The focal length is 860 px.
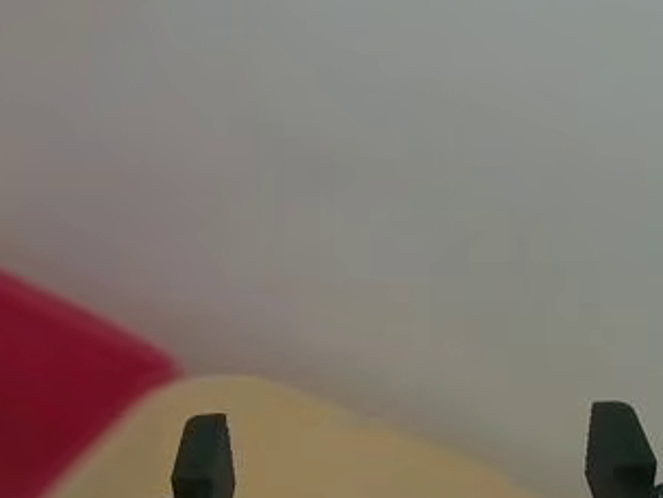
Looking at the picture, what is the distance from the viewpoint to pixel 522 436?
1.365 ft

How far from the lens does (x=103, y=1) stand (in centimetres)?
39.3

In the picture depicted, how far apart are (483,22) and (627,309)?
0.471 feet

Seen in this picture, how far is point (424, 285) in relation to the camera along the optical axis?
405 mm

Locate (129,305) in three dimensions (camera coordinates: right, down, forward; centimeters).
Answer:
(-10.4, 2.9, 44.9)

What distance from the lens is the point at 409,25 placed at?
360 mm

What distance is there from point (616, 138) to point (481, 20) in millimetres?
75

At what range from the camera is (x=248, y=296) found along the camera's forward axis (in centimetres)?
43.1

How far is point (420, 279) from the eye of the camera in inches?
15.93

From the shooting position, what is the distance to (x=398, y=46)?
365 millimetres

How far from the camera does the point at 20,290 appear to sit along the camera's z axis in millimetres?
387

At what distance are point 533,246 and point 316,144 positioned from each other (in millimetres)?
109

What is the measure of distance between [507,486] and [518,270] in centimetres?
9.6

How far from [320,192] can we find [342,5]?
3.41 inches

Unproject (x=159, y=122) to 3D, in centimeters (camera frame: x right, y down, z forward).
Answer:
(-8.1, -6.0, 40.9)

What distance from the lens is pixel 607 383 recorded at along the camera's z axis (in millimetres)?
396

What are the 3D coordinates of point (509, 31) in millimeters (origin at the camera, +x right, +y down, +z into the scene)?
(74, -90, 350)

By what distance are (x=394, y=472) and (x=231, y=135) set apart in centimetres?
17.0

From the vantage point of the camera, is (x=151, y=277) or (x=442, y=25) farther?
(x=151, y=277)
